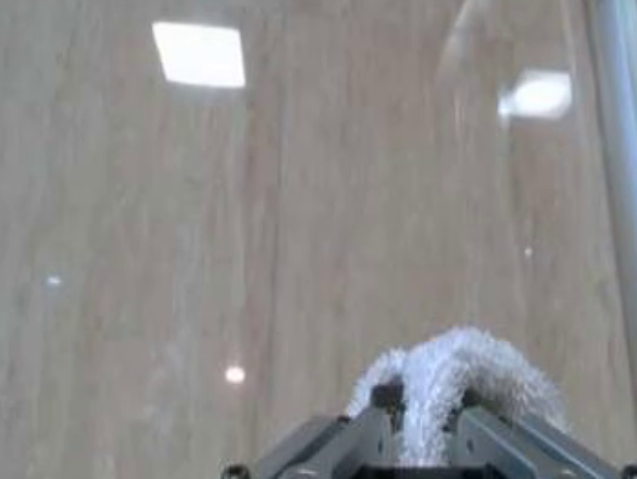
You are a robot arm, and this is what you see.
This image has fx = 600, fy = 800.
How far off is the towel at 452,362 from the spot at pixel 577,52? Reply in plain English.
Around 332 millimetres, point to point.
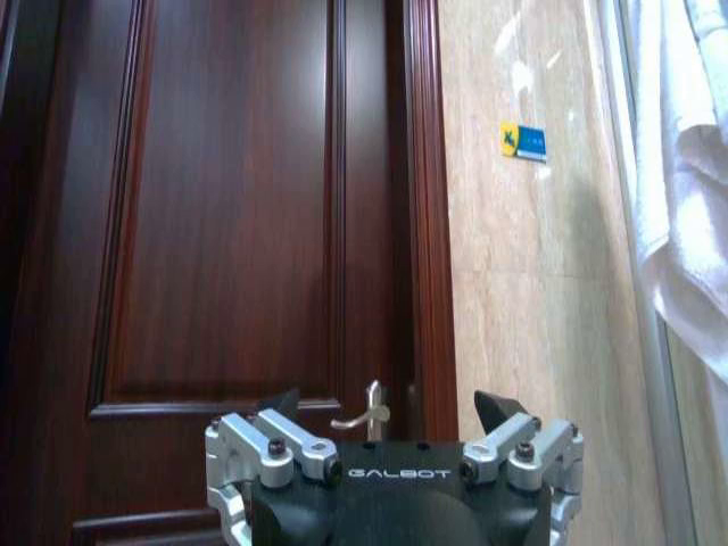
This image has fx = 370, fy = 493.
How far off is the spot at pixel 678,381 from the metal door handle at 373,414? Reply in plain English.
Around 660 millimetres, point to point.
